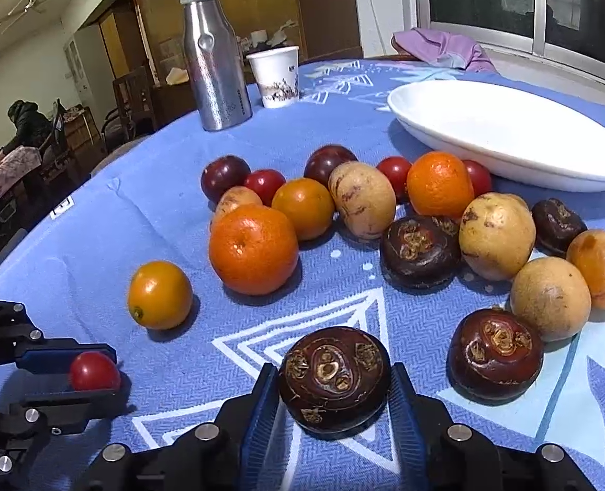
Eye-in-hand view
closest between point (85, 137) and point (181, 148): point (181, 148)
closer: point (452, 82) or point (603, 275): point (603, 275)
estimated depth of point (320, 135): 325 millimetres
